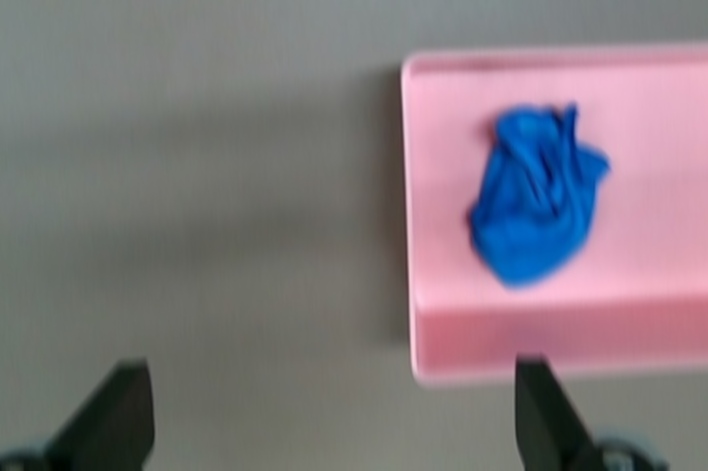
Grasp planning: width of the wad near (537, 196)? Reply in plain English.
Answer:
9.6 centimetres, roughly.
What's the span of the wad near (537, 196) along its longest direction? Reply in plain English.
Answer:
around 15.1 centimetres
